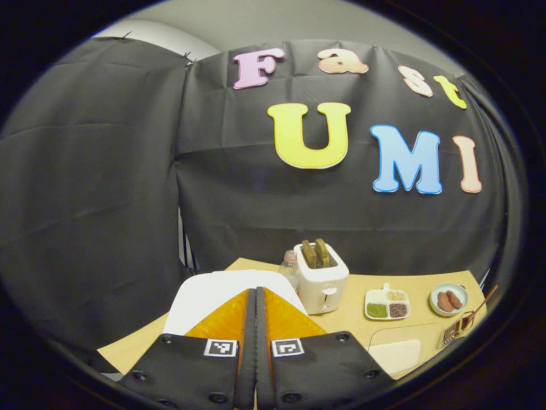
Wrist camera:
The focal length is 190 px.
What is the distance between the camera and the surface at <329, 101>?
(1) 639 mm
(2) 1753 mm
(3) 1059 mm
(4) 2904 mm
-> 1
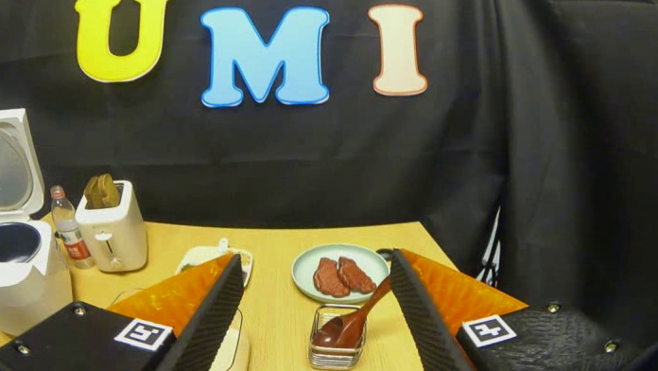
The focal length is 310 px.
What is the distance between the camera and the surface at <147, 42>?
(1) 1043 mm
(2) 375 mm
(3) 626 mm
(4) 1739 mm
-> 3
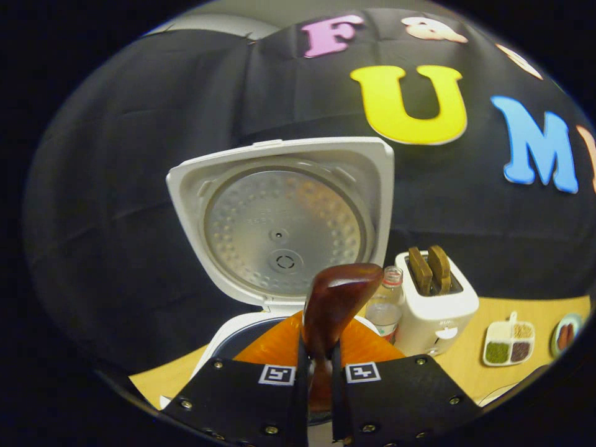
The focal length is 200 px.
What is the distance between the camera and the surface at <305, 159>?
(1) 85 mm
(2) 168 mm
(3) 334 mm
-> 2
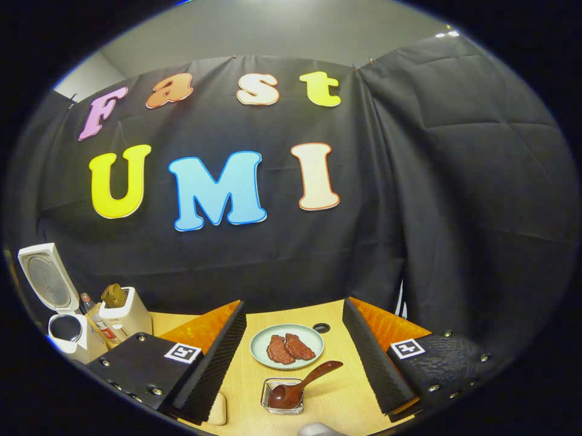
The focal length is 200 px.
What is the distance between the camera and the surface at <243, 165>?
(1) 681 mm
(2) 325 mm
(3) 156 mm
-> 1
